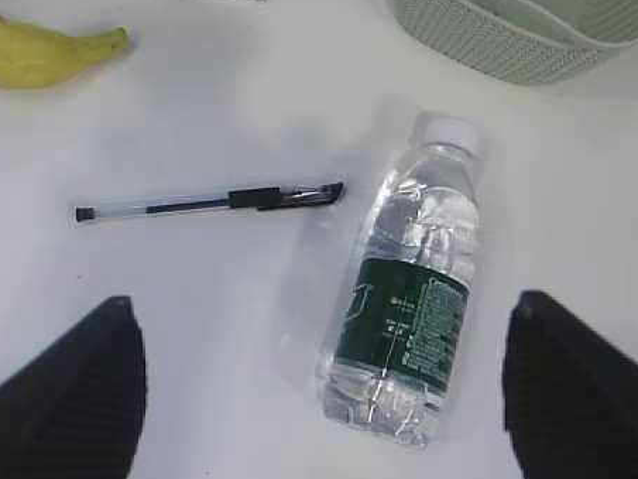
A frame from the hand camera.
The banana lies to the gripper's left.
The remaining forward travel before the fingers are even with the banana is 0.271m.
